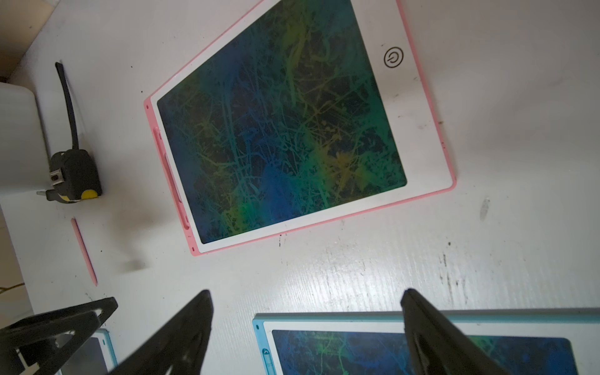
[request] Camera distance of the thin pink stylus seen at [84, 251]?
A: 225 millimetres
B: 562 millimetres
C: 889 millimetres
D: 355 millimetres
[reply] D: 355 millimetres
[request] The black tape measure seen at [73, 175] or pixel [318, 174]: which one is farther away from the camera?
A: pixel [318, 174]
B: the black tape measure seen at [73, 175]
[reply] B: the black tape measure seen at [73, 175]
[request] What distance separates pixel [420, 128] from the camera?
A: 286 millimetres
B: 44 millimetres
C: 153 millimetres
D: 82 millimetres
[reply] C: 153 millimetres
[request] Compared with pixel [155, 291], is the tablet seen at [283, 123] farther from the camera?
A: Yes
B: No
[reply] B: No
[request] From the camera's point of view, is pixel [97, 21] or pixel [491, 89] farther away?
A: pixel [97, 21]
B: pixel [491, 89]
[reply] A: pixel [97, 21]
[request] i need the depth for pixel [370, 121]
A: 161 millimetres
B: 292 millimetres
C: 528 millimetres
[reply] A: 161 millimetres
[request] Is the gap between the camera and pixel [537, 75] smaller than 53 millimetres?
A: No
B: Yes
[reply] A: No
